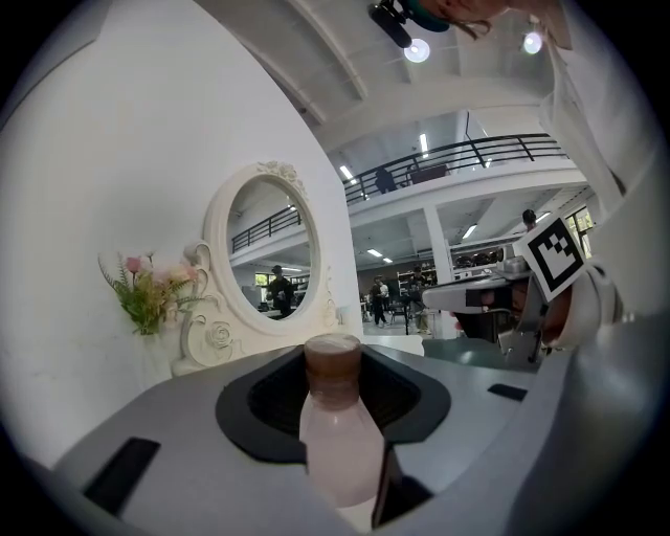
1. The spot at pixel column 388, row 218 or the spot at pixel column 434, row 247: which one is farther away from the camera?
The spot at pixel column 388, row 218
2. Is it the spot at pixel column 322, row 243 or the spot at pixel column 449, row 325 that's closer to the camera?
The spot at pixel column 322, row 243
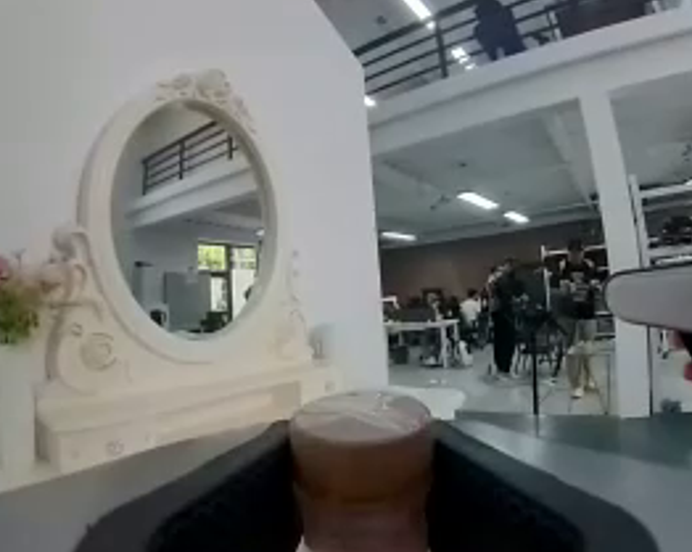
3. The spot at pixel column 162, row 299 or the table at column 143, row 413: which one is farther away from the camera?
The spot at pixel column 162, row 299
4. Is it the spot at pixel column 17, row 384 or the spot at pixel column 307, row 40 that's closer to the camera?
The spot at pixel column 17, row 384
